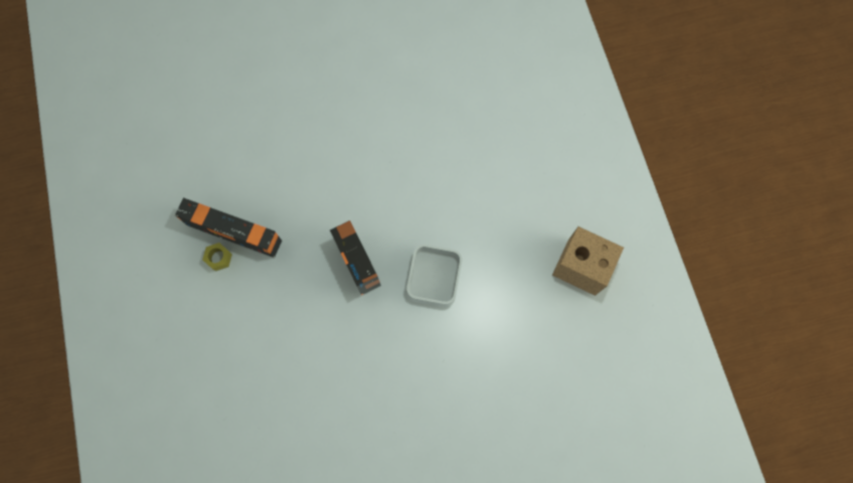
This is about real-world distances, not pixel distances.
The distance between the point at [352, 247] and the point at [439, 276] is 128 millimetres.
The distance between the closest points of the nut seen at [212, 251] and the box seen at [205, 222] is 9 millimetres.
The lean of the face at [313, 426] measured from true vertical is 90 deg.
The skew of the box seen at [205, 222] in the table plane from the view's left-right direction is 20 deg.
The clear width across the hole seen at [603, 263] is 13 millimetres.
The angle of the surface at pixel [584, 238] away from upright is 90 deg.
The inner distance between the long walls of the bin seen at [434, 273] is 59 millimetres.
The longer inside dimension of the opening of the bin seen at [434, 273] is 68 millimetres.
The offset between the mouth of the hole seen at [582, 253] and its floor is 35 millimetres.
